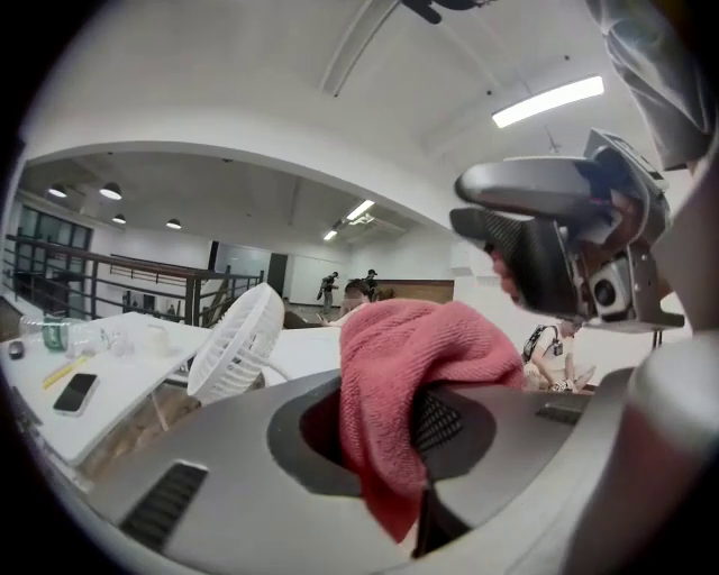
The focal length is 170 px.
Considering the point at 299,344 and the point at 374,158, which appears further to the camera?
the point at 374,158

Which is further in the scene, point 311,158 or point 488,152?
point 488,152

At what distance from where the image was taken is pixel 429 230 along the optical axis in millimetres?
3740

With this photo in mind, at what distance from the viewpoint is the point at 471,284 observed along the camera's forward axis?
8.807 feet

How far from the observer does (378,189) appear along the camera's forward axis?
174.4 centimetres

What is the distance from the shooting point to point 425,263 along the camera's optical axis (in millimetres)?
3778

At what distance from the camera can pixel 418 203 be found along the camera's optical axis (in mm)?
2060

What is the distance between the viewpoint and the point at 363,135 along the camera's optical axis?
1.636 meters

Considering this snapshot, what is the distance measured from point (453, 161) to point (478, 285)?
2.114 metres

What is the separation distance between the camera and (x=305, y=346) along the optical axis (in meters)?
0.687

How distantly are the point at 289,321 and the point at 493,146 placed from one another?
335.4 cm

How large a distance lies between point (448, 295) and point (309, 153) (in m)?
3.217

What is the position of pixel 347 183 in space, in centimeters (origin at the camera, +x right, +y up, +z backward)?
(-27.4, 100.9, -160.4)

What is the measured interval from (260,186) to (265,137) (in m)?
3.134

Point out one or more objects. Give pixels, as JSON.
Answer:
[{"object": "cloth", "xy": [422, 353]}]

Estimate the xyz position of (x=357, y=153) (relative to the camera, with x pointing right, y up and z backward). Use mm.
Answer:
(-181, 1417, -1613)

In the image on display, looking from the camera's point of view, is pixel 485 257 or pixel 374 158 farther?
pixel 485 257

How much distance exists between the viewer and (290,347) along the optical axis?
0.643m
